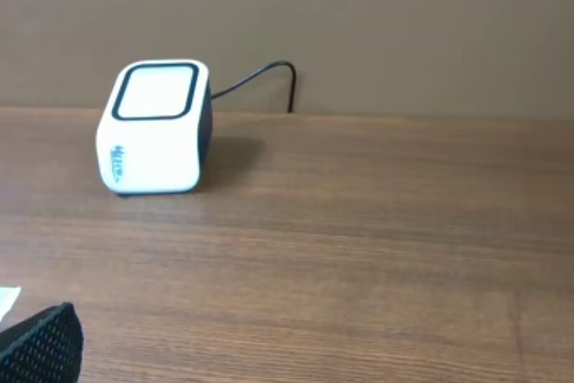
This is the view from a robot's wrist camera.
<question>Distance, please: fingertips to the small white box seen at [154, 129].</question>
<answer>The fingertips are 411 millimetres from the small white box seen at [154, 129].</answer>
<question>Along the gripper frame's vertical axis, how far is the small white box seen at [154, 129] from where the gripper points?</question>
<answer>The gripper's vertical error to the small white box seen at [154, 129], expressed in its own frame, is 120 millimetres down.</answer>
